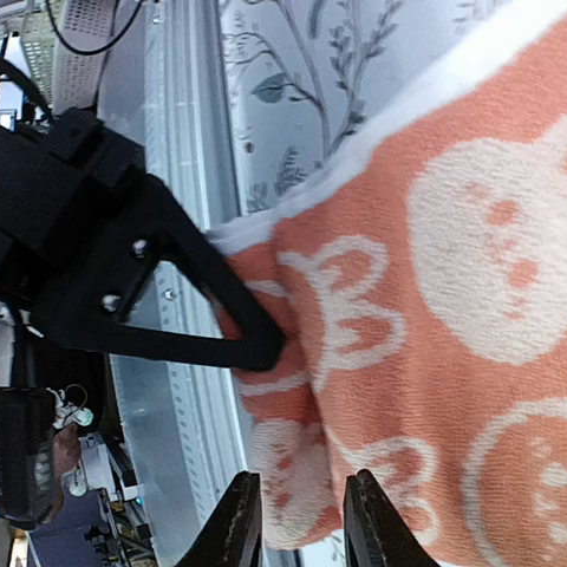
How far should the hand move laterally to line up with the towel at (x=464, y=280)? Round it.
Right by 4 centimeters.
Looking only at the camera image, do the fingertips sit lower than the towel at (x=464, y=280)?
Yes.
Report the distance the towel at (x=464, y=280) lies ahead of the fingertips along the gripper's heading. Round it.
2 centimeters.
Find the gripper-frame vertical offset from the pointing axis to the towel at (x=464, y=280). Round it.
Up by 5 centimeters.
